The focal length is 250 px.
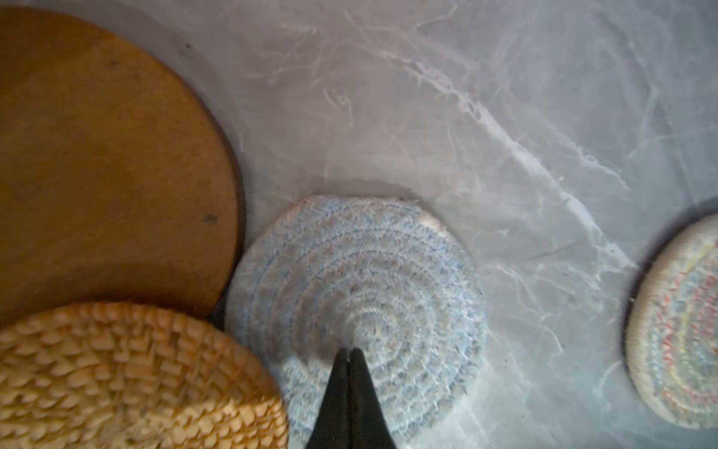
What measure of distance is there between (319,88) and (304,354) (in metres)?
0.10

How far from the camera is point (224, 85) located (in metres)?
0.09

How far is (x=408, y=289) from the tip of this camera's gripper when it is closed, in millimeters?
35

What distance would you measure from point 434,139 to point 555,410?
14.0 centimetres

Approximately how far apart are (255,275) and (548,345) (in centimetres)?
13.7

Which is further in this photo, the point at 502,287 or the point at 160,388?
the point at 502,287

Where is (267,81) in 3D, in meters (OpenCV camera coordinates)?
(-0.030, -0.047, 0.091)

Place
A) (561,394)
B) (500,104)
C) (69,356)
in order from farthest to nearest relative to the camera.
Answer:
(561,394)
(500,104)
(69,356)

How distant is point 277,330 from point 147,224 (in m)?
0.06

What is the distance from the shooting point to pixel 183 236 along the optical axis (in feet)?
0.28

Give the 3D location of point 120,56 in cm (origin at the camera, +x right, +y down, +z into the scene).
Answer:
(-7.0, -4.7, 7.6)

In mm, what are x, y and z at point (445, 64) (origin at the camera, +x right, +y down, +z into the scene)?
(37, -56, 98)

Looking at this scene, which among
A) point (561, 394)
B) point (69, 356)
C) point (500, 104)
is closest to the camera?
point (69, 356)

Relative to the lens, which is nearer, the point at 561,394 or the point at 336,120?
the point at 336,120

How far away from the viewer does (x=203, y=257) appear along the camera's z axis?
0.286ft

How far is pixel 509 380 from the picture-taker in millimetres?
120

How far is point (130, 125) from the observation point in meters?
0.08

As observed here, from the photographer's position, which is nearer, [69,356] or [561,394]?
[69,356]

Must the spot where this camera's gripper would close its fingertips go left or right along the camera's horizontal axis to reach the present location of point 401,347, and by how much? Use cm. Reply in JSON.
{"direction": "right", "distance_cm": 2.2}

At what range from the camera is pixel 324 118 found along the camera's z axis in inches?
3.74

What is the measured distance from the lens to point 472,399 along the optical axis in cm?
11.9

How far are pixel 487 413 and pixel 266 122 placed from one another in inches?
6.20

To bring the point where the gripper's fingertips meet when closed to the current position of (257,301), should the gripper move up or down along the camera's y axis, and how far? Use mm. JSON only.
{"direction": "up", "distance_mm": 22}

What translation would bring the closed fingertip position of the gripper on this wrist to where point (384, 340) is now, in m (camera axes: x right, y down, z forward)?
(0.015, -0.005, 0.009)

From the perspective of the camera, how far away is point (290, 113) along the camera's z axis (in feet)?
0.31

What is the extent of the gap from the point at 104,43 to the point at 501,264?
0.16 m

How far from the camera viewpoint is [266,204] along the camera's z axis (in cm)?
9.7
